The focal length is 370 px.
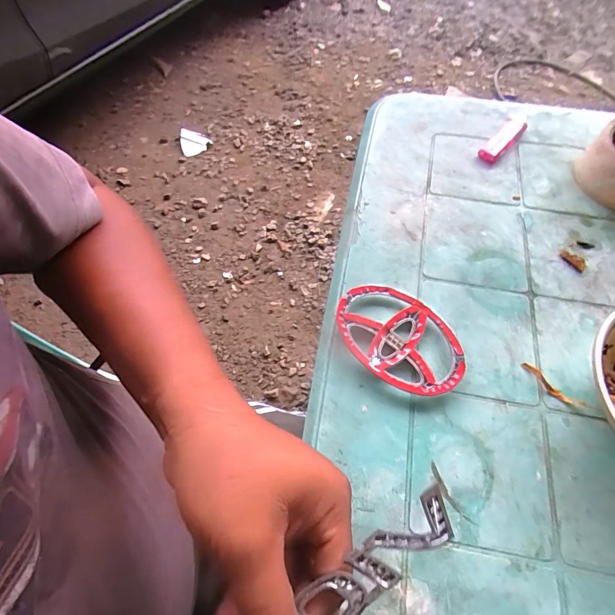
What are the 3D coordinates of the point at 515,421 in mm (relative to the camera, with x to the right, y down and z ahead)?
(167, 92, 294)

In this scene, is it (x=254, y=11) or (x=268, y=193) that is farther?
(x=254, y=11)

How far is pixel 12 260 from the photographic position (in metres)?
0.241

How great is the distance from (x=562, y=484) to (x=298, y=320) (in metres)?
0.857

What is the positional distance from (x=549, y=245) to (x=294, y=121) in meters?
1.383

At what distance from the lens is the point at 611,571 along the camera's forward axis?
0.250 m

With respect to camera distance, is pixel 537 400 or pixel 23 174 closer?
pixel 23 174

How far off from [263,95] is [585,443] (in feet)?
5.680

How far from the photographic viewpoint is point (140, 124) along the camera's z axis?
152.8cm

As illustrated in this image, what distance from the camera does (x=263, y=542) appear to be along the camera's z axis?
0.168 m

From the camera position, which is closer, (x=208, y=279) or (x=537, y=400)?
(x=537, y=400)

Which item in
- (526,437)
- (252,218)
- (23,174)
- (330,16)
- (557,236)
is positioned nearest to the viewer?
(23,174)

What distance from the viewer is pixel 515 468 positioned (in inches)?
10.96

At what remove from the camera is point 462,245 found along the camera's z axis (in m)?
0.370

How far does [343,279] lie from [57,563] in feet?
0.950

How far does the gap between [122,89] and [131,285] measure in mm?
1699

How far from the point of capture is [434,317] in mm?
324

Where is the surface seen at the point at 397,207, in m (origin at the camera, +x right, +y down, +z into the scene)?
(0.096, -0.106, 0.389)

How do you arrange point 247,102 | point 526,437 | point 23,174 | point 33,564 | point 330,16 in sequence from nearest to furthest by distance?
point 33,564 → point 23,174 → point 526,437 → point 247,102 → point 330,16

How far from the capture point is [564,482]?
0.901 feet

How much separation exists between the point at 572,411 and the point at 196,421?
0.961ft

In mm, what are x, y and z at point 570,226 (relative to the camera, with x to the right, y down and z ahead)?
(273, -84, 380)

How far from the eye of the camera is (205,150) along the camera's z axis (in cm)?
141.0
